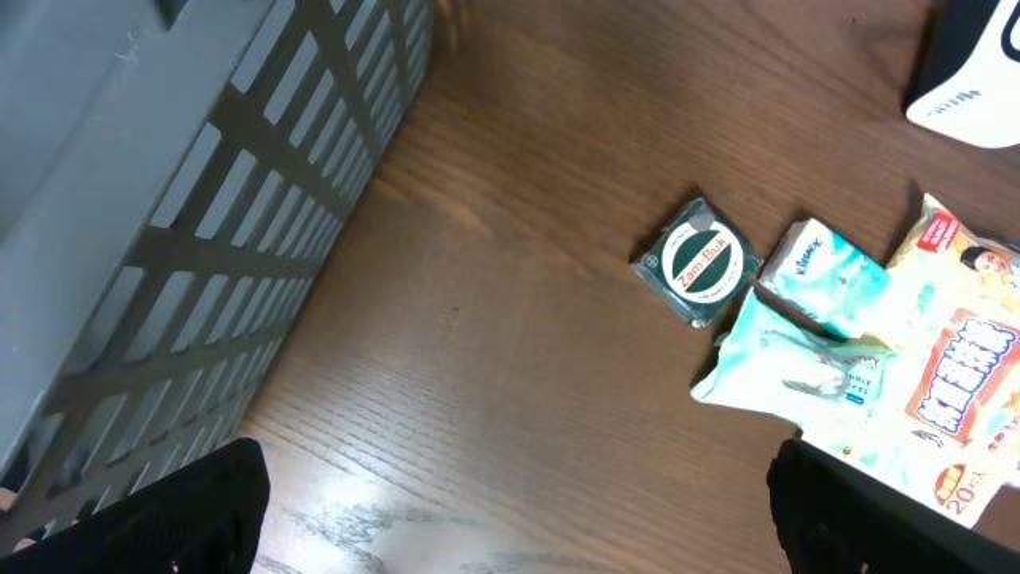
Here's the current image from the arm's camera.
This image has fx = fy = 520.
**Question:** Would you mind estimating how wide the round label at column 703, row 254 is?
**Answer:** 54 mm

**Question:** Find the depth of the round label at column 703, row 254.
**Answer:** The camera is 343 mm from the round label at column 703, row 254.

